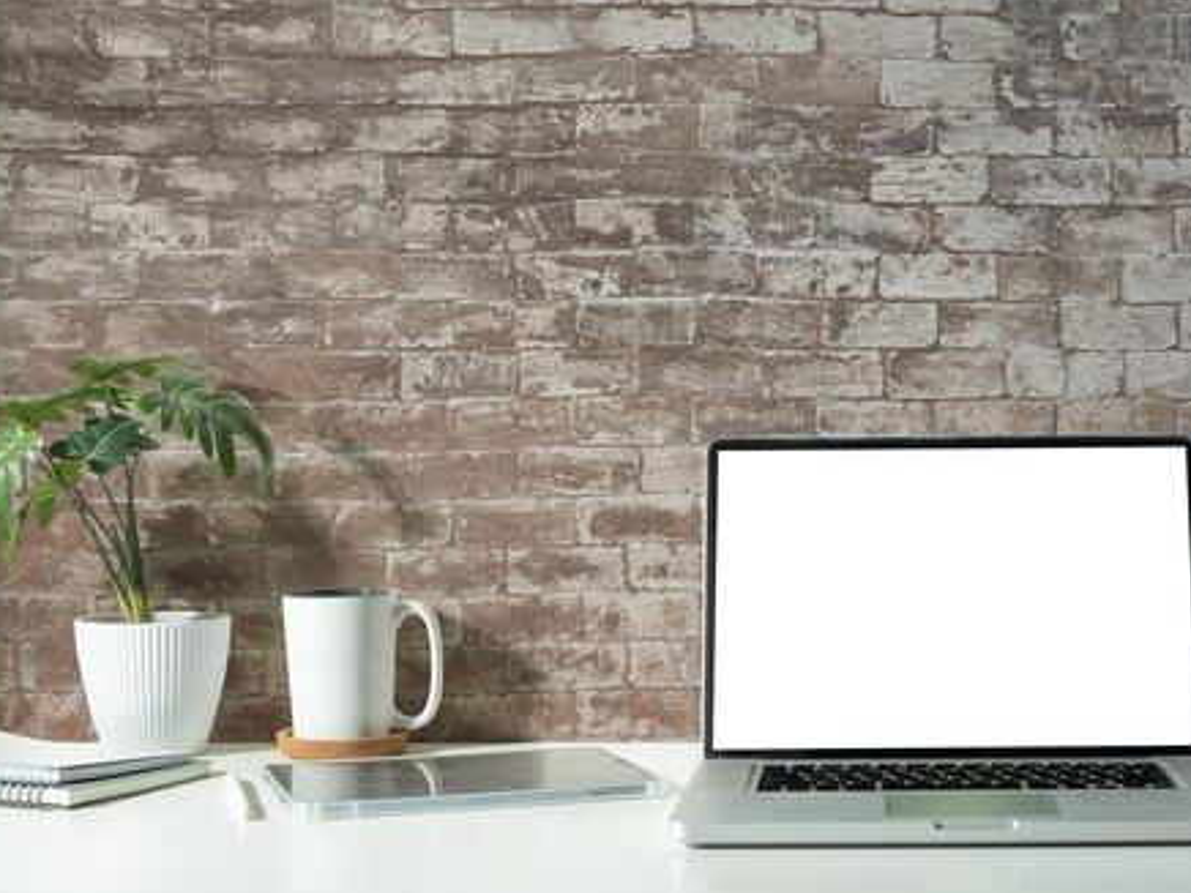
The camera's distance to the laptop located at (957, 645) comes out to 1.80 metres.
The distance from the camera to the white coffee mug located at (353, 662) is 1.88 metres.
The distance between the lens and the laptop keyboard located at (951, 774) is 1.73 metres.
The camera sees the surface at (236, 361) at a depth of 1.98 metres.
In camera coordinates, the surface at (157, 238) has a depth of 1.98 metres.
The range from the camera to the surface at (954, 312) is 1.99 metres.
